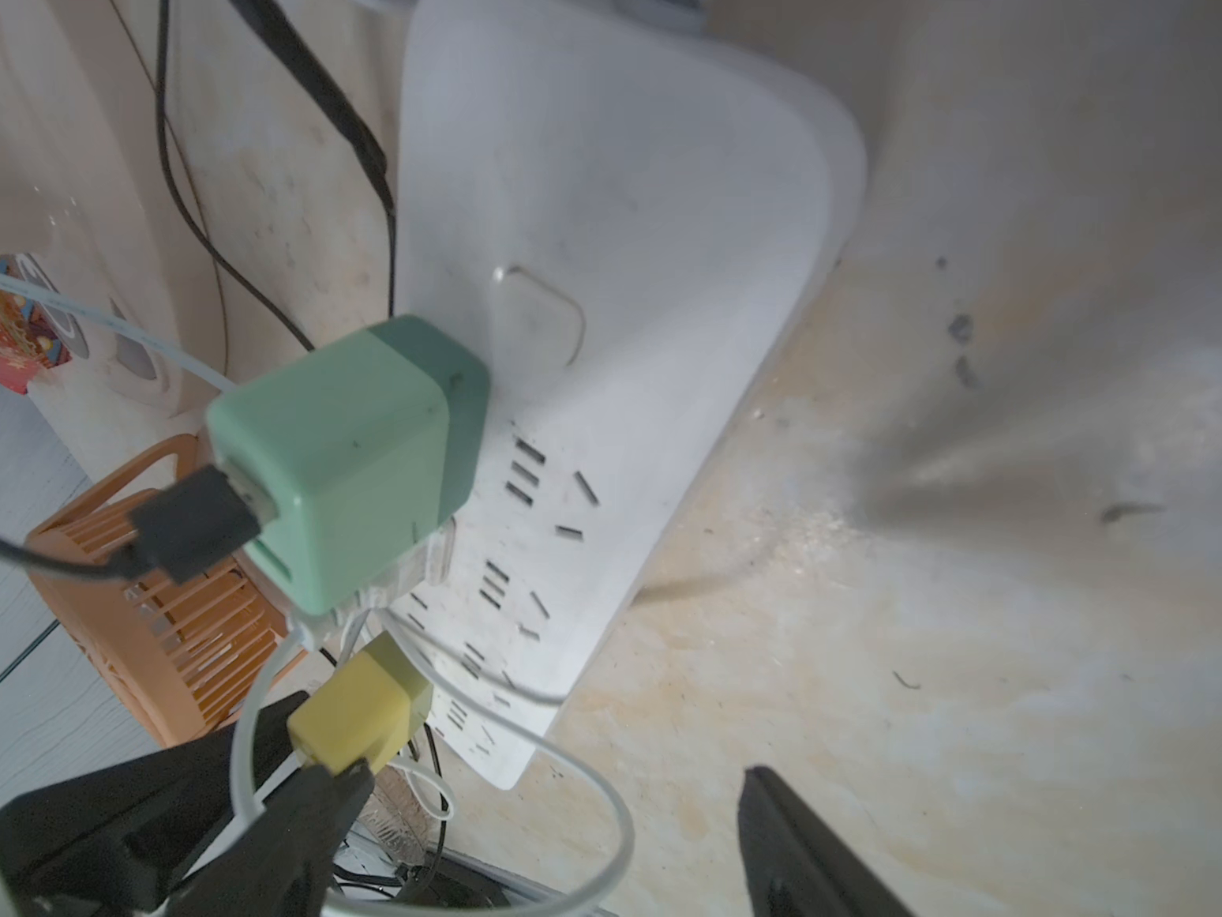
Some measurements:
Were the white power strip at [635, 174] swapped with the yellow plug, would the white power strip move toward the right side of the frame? no
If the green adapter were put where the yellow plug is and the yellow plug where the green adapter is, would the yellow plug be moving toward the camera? yes
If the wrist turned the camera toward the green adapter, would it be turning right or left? left
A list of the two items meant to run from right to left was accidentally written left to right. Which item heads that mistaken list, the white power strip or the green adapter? the green adapter
